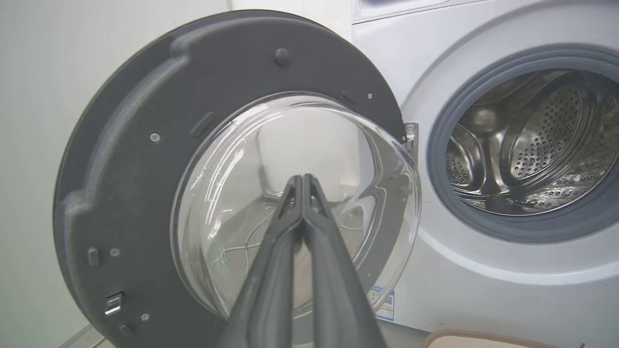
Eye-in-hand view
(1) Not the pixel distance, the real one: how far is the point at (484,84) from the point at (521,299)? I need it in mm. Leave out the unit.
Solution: 430
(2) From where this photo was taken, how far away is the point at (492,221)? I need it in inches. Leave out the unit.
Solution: 17.7
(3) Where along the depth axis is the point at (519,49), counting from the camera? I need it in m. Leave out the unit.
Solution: 0.350
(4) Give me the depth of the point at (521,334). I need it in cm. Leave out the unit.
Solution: 47.6
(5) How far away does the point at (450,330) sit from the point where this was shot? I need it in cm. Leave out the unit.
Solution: 45.3
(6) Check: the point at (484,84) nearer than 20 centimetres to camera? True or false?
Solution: False.
